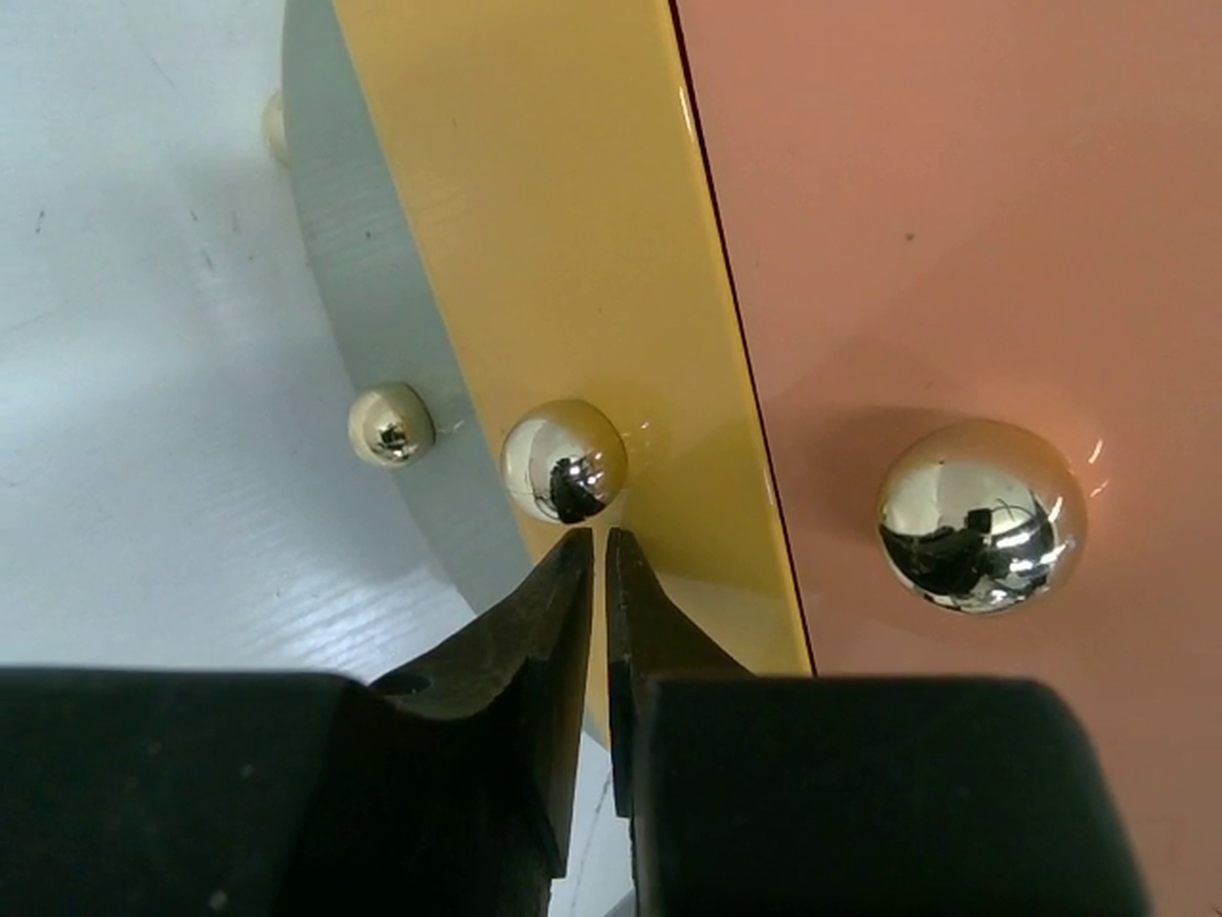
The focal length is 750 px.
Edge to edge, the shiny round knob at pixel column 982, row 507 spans 0.023 m.
